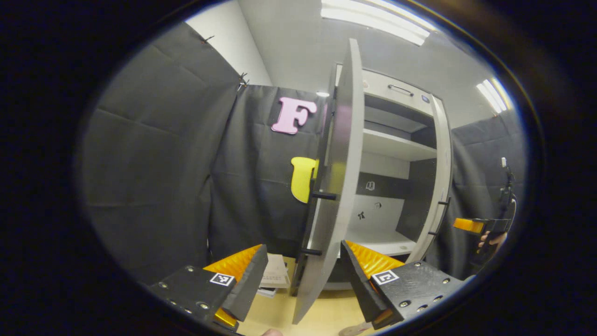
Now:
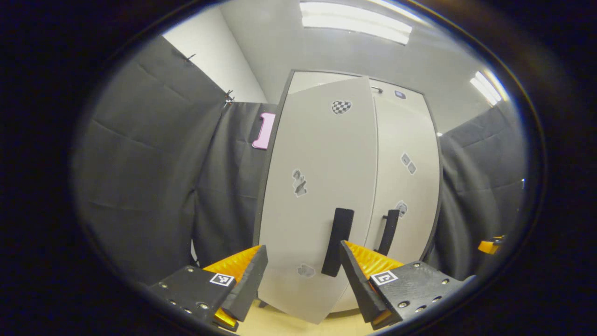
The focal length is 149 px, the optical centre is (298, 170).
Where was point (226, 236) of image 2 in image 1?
[245, 222]
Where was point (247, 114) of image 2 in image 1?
[264, 97]
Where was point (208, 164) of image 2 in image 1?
[225, 147]
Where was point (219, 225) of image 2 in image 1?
[238, 210]
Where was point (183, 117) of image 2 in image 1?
[199, 99]
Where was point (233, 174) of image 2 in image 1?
[252, 158]
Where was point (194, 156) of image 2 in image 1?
[210, 140]
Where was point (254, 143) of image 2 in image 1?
[274, 127]
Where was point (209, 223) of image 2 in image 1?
[226, 209]
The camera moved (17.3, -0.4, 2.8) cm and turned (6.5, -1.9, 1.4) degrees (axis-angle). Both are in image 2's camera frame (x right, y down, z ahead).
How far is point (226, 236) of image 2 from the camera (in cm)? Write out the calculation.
In image 1: (245, 222)
Lens distortion: too large to triangulate
Estimated depth ≈ 84.1 cm
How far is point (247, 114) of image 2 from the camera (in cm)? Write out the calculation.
In image 1: (264, 97)
Lens distortion: too large to triangulate
Estimated depth ≈ 111.5 cm
